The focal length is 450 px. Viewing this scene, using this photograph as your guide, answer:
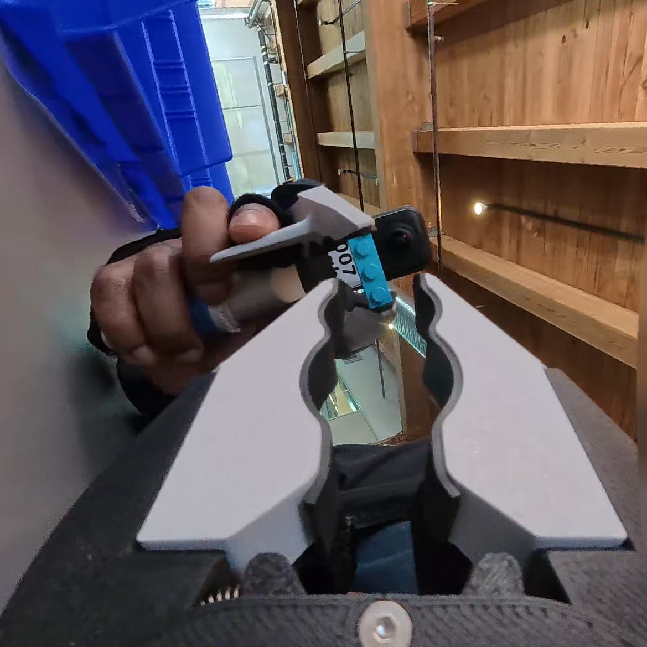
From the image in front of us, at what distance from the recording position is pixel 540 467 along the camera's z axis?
0.069 m

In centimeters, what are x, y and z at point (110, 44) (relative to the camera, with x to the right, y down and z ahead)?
(-10.7, -14.6, 25.4)

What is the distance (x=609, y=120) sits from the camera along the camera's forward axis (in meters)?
2.749

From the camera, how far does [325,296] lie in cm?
12.1

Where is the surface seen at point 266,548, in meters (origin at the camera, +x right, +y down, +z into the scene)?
(-0.007, 0.034, 0.067)

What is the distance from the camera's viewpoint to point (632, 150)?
7.591ft

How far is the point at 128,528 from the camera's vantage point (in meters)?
0.069

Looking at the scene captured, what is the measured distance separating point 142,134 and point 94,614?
1.165 feet

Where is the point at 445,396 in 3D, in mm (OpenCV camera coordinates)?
(29, 17, 98)

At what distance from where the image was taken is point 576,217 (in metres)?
3.219

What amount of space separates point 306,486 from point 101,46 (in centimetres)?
27.3

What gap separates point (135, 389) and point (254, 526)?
0.216 m

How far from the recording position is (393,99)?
4.866 meters

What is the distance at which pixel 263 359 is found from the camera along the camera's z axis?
10.0cm

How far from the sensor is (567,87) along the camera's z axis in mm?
3034
